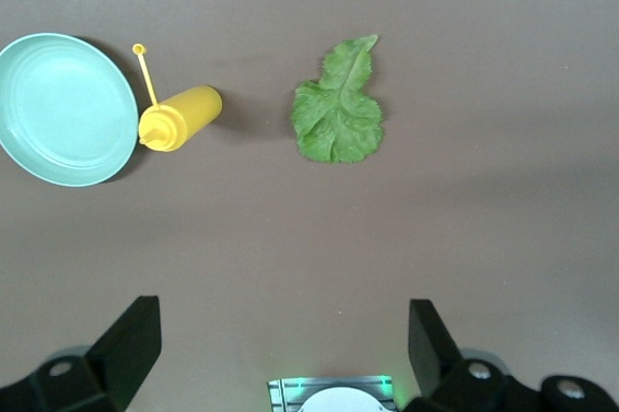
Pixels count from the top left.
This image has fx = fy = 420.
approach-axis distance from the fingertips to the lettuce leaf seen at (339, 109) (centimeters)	37.5
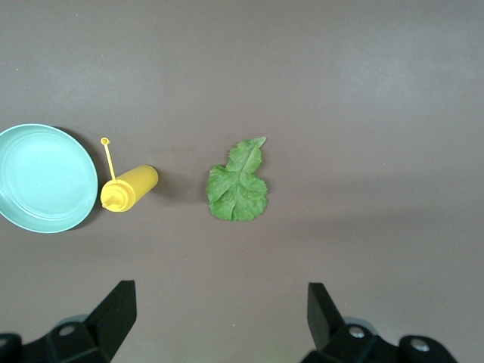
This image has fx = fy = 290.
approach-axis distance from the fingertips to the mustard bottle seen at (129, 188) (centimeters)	25.4
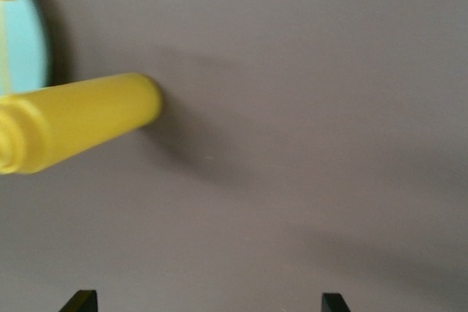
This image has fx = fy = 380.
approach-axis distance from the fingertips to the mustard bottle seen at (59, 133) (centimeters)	6.9
